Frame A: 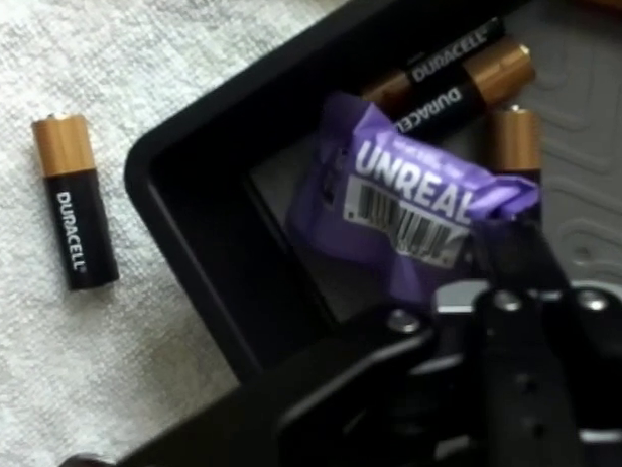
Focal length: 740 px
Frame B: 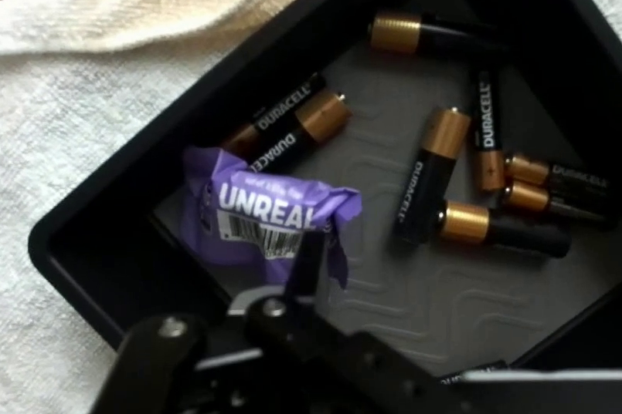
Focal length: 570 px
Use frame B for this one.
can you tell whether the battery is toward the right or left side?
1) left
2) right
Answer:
2)
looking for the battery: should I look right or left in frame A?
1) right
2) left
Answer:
2)
